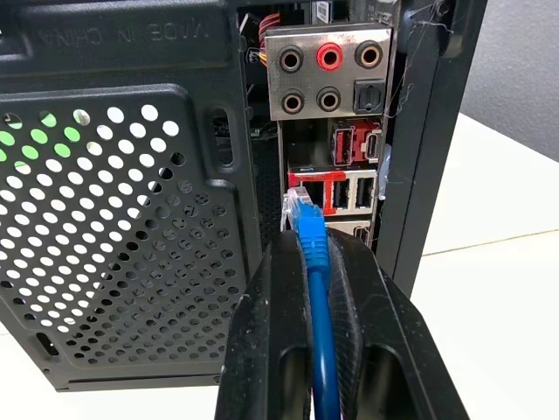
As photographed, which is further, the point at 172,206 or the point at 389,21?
the point at 172,206

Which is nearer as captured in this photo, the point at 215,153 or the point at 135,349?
the point at 215,153

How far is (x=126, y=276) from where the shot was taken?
0.489 ft

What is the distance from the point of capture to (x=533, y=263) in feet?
0.90

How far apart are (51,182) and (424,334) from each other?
126mm

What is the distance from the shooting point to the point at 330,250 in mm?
83

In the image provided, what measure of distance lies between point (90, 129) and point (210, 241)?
0.193 feet

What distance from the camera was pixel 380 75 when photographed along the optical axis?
10.8cm

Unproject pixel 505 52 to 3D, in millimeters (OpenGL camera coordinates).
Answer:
(370, 250, -545)

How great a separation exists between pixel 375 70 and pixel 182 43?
5.8 centimetres

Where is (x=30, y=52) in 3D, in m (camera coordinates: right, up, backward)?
(-0.069, 0.044, -0.097)

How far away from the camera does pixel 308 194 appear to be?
13.4 centimetres

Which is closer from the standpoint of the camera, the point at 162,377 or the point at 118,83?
the point at 118,83

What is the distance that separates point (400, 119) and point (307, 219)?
52mm

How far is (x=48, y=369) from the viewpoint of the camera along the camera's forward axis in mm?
187

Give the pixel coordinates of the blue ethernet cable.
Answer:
(316, 297)

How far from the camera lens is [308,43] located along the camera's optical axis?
0.10 metres

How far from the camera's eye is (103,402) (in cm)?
19.5
